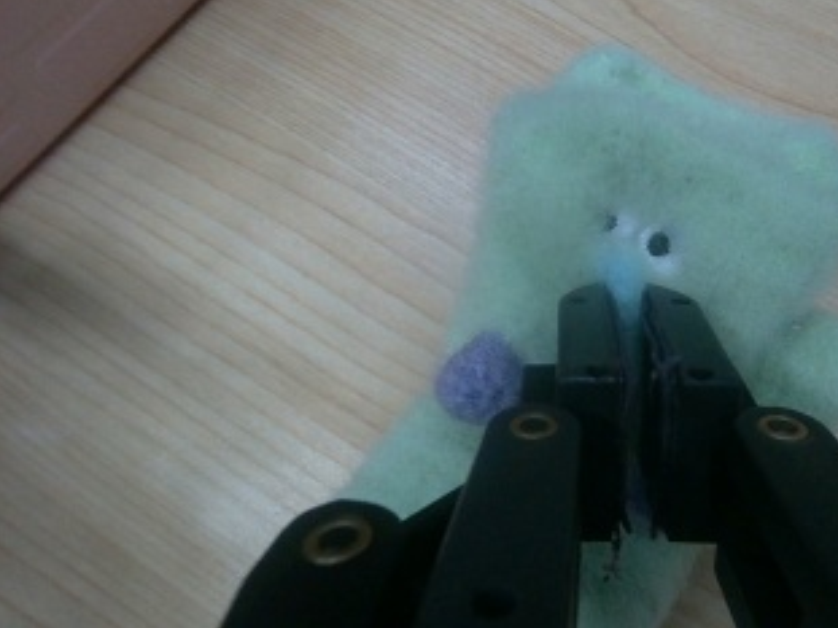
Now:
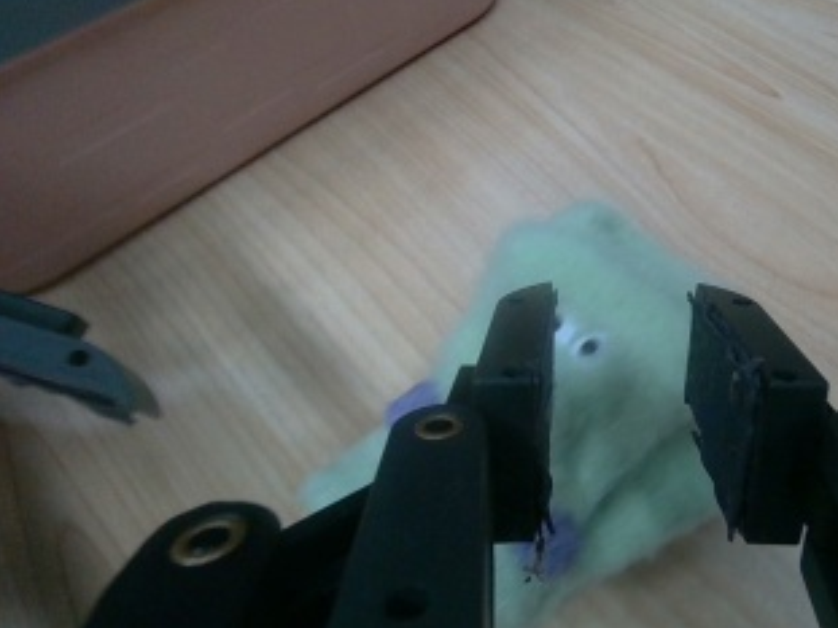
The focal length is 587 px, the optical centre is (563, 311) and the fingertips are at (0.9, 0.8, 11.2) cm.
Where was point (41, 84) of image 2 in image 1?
out of view
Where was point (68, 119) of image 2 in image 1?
out of view
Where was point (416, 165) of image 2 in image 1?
[326, 65]
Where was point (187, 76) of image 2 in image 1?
out of view
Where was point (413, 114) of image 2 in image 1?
[301, 3]
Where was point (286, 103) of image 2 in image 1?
[116, 13]
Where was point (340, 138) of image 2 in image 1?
[210, 53]
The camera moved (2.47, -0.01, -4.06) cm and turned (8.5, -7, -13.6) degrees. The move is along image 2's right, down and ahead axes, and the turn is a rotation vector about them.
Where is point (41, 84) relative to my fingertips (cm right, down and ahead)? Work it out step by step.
Same point in image 1: out of view, so can't triangulate
Depth by eye ~ 16.4 cm
Right of the camera = (x - centre x) * depth / focal length = (41 - 563) * 16.4 / 587 = -14.6 cm
Down from the camera = (y - centre y) * depth / focal length = (84 - 311) * 16.4 / 587 = -6.3 cm
From the fingertips = (right, down, depth) - fingertips = (-14.6, -6.3, 16.4) - (0.9, 0.8, 11.2) = (-15.5, -7.1, 5.2) cm
Is that point where the fingertips would close? no
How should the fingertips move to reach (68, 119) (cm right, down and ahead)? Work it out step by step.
Same point in image 1: out of view, so can't triangulate
Depth by eye ~ 17.5 cm
Right of the camera ~ -14.9 cm
Down from the camera ~ -5.8 cm
From the fingertips = (right, down, depth) - fingertips = (-14.9, -5.8, 17.5) - (0.9, 0.8, 11.2) = (-15.8, -6.6, 6.3) cm
Is that point where the fingertips would close? no
